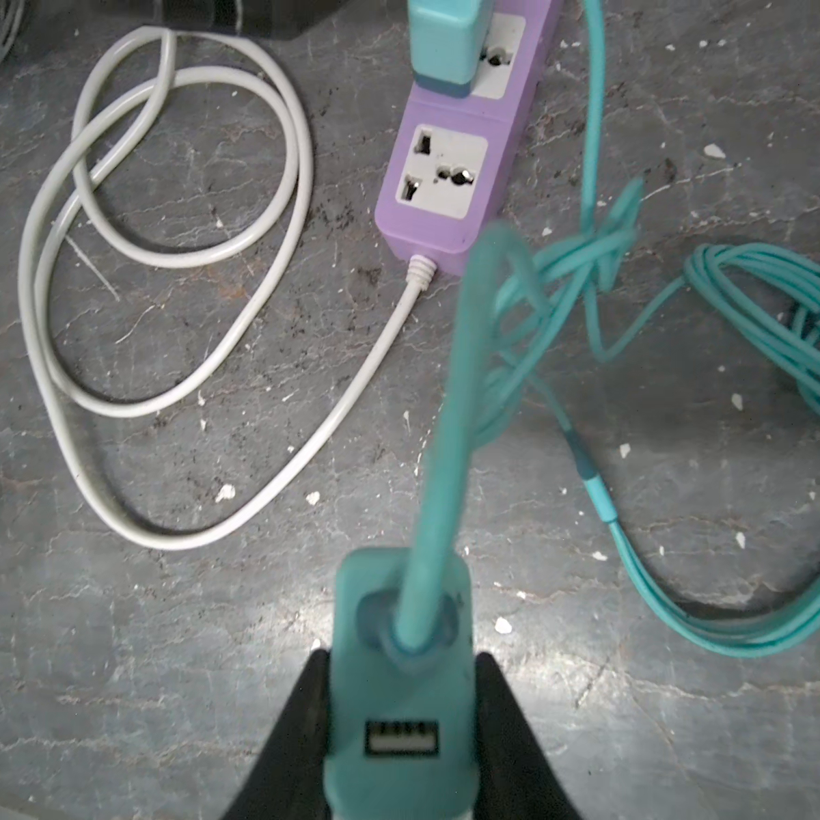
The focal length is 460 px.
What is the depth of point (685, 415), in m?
0.206
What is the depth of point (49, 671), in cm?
28.0
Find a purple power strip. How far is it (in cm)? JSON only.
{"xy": [418, 231], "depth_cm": 20.5}
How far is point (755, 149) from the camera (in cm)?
20.3
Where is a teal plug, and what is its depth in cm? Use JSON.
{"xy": [400, 756], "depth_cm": 7.5}
